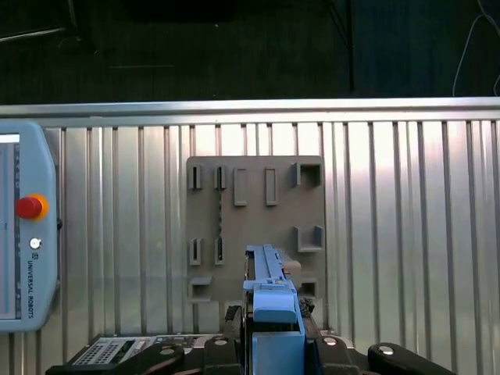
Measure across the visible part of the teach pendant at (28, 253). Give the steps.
True span ≈ 28.9 cm
Opposite edges: (28, 122), (28, 330)
Apparent span = 330 − 122 = 208 px
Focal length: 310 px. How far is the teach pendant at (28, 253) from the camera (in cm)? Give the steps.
Distance from the camera = focal length × true span ÷ apparent span = 310 × 28.9 ÷ 208 = 43.1 cm
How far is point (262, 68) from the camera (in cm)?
130.7
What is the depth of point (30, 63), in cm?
128.1
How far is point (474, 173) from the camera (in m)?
0.48
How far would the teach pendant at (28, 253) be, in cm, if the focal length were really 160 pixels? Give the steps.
Distance from the camera = focal length × true span ÷ apparent span = 160 × 28.9 ÷ 208 = 22.2 cm
